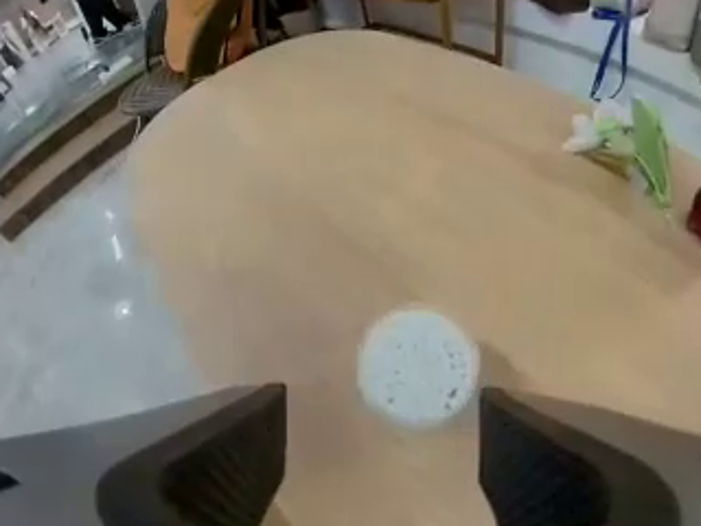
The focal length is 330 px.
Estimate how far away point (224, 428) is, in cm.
6.6
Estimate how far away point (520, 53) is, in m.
0.929
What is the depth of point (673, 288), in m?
0.219
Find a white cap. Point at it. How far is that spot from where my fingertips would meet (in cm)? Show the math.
Where the fingertips would meet: at (358, 386), depth ≈ 10.7 cm
White cap: at (419, 362), depth ≈ 15.8 cm
Forward = object depth - fingertip depth = 15.8 - 10.7 = 5.1 cm
Right of the fingertips ≈ 2.7 cm
Down from the fingertips ≈ 1.3 cm
Distance = √(forward² + right² + down²) = √(5.1² + 2.7² + 1.3²) = 5.9 cm
